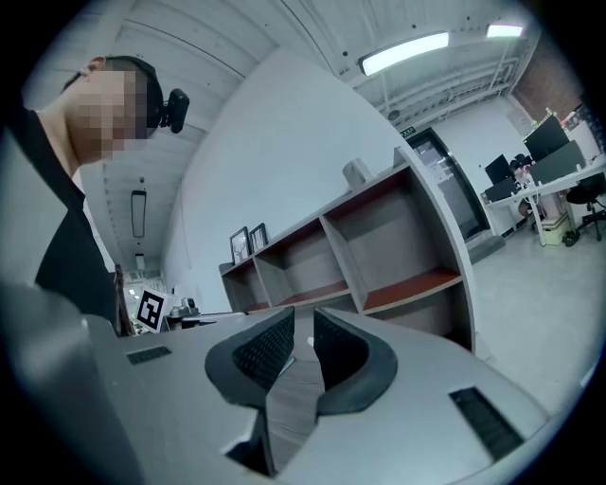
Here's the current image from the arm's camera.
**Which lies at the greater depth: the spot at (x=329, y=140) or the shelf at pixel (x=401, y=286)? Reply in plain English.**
That's the spot at (x=329, y=140).

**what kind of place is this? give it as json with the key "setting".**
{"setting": "office"}

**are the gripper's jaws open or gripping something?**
the jaws are open, with nothing held between them.

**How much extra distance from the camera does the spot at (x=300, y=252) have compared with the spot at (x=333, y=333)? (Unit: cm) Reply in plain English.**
By about 49.1cm.

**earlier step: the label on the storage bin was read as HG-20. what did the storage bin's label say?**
it said HG-20.

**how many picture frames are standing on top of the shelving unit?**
there are two picture frames up there.

